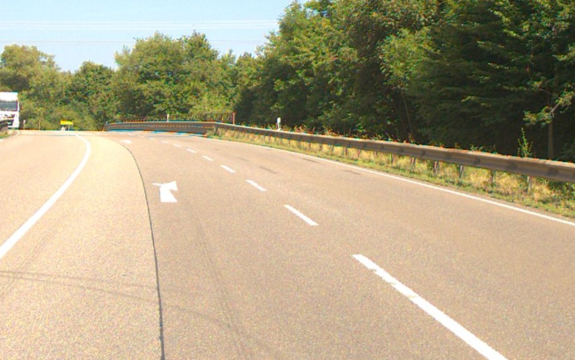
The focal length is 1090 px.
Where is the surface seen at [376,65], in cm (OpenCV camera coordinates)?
(388, -477, 4801)

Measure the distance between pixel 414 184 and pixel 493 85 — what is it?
10.3 meters

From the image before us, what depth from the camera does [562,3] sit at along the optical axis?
94.4ft

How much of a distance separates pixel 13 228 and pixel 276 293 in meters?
5.26

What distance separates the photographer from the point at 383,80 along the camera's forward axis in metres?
48.5

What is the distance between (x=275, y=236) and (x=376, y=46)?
31940mm

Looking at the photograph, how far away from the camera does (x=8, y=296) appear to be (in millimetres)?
8599

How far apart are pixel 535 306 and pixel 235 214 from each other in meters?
7.17

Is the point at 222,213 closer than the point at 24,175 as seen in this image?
Yes

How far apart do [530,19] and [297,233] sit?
62.2 ft

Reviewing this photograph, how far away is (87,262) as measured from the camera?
10.4m

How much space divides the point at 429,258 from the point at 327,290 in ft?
7.69

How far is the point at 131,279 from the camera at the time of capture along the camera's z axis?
9.61m

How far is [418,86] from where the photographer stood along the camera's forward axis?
40.4 m

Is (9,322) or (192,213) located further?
(192,213)

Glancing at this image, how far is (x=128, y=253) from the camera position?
11.1 metres

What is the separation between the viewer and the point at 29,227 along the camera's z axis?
1317cm

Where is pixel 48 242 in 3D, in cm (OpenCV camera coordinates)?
(-259, 66, 1174)

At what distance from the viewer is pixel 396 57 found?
1616 inches

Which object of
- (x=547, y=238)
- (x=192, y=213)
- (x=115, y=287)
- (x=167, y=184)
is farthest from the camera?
(x=167, y=184)

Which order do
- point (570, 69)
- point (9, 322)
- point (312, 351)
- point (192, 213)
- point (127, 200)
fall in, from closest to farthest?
point (312, 351)
point (9, 322)
point (192, 213)
point (127, 200)
point (570, 69)

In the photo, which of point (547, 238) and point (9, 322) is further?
point (547, 238)

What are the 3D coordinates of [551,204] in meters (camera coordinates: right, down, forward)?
(4.11, 0.35, 17.49)
